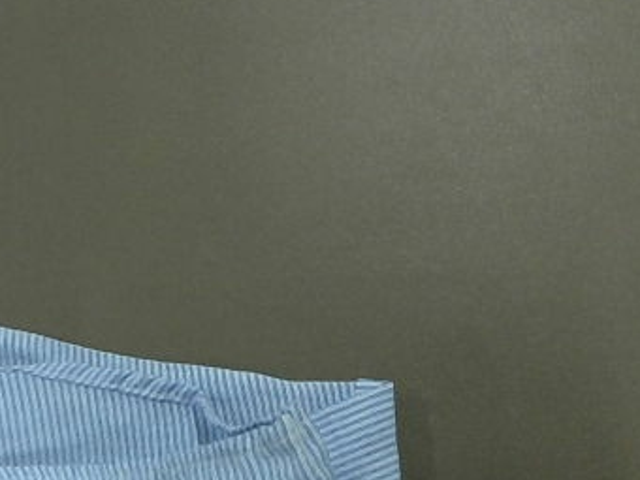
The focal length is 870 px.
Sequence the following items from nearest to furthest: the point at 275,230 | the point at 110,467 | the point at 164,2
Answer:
1. the point at 110,467
2. the point at 275,230
3. the point at 164,2

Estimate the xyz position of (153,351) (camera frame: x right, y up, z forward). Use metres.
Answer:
(-0.055, -0.037, 0.286)

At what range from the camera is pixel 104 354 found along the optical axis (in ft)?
0.94

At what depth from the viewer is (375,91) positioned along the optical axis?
30.6cm

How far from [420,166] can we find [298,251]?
0.05m

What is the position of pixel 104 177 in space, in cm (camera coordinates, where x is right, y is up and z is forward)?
(-7.6, 2.2, 30.2)

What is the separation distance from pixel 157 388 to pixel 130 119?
0.315 ft

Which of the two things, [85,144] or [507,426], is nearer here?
[507,426]

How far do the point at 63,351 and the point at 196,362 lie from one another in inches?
1.79

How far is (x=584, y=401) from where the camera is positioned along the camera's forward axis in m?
0.28

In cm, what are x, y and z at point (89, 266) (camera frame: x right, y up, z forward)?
(-7.9, -0.9, 29.4)

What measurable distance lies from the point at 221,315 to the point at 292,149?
0.06 m

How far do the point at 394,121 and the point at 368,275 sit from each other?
55mm

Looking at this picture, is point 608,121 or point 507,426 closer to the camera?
point 507,426

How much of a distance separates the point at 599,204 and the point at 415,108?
6.9 cm

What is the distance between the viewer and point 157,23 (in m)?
0.32

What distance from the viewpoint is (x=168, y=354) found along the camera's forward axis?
28.5cm

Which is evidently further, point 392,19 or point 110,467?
point 392,19

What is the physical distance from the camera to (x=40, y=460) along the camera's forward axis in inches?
10.87

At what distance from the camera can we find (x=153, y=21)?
317mm

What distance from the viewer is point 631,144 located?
29.9cm

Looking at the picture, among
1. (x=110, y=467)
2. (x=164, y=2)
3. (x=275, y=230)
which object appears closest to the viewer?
(x=110, y=467)

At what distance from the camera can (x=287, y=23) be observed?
0.31 meters
